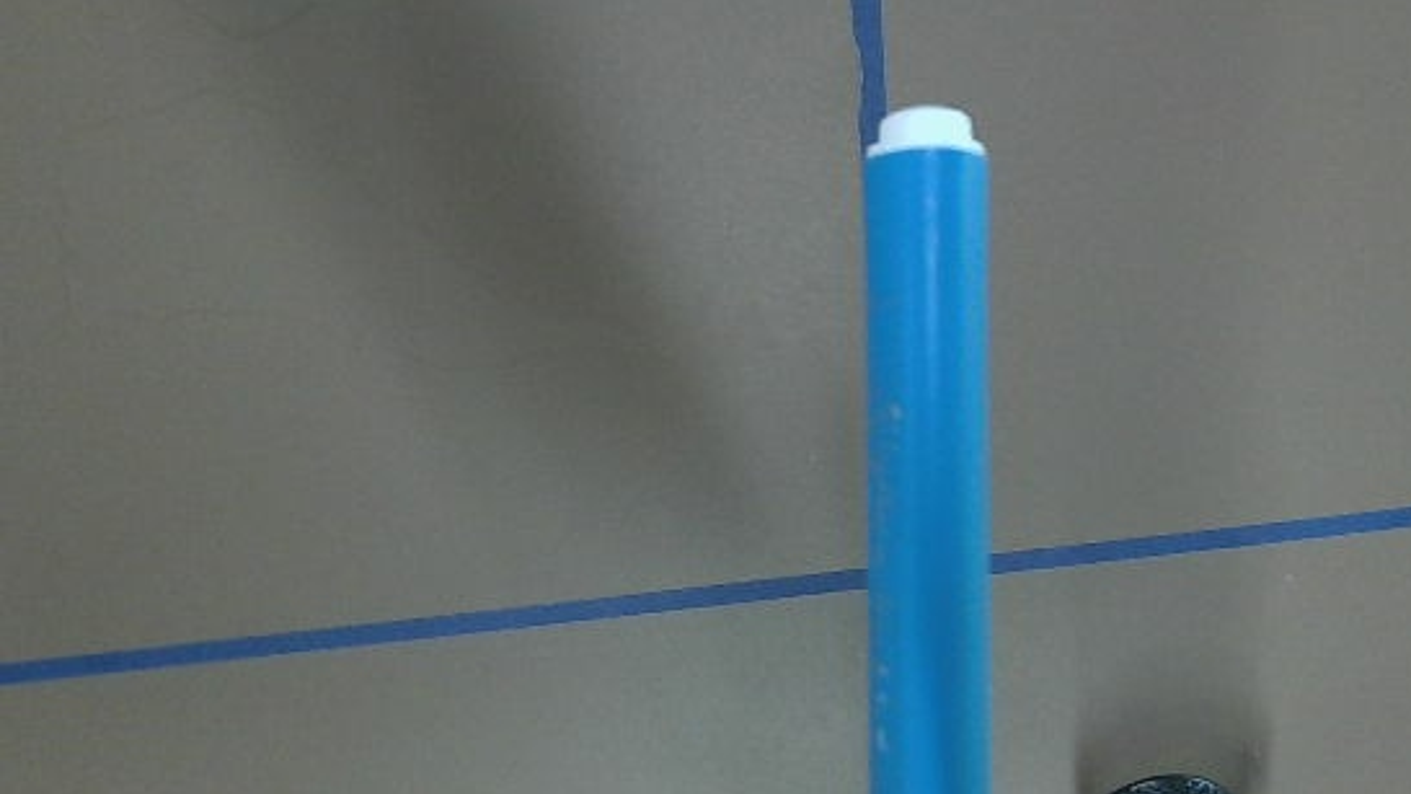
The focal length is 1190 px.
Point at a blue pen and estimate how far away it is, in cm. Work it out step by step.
Location: (926, 164)
Edge pixels: (872, 537), (988, 536)
Size in pixels = √((988 - 872)² + (537 - 536)²) = 116 px
Actual size ≈ 1.4 cm
Depth = focal length × actual size / size in pixels = 1190 × 1.4 / 116 = 14.4 cm
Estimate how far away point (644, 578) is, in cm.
48.3
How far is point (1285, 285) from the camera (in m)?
0.44
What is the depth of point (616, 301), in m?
0.43
